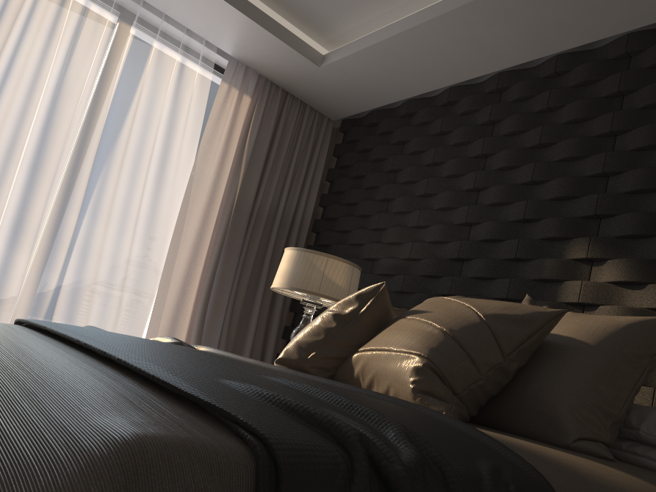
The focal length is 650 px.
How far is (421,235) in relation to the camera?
374 cm

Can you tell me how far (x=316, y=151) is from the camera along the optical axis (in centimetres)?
489

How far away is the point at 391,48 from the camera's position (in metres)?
3.68

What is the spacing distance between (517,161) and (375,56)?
3.74 ft

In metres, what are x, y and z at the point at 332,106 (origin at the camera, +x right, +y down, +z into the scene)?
(0.04, -1.01, 4.74)

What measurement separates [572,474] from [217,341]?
10.7ft

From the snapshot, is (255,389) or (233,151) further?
(233,151)

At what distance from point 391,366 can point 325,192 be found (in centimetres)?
318

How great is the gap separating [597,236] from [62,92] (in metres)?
2.91

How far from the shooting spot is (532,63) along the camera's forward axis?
3.49 meters

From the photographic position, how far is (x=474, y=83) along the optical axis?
12.6 ft

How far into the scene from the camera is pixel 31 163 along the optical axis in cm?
369

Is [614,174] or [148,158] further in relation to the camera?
[148,158]

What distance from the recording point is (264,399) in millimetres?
955

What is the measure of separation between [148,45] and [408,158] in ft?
5.60

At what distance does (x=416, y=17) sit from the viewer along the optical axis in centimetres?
340

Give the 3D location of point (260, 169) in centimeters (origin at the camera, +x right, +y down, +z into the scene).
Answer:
(-46, -52, 452)

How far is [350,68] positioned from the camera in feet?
13.4

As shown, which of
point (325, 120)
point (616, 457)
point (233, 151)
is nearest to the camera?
point (616, 457)

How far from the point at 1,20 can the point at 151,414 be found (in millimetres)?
3333

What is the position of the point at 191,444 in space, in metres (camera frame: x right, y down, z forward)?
(-0.15, 0.22, 0.73)

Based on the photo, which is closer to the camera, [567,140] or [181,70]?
[567,140]

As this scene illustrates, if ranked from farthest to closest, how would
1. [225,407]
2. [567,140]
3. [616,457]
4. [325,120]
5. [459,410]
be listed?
[325,120], [567,140], [616,457], [459,410], [225,407]
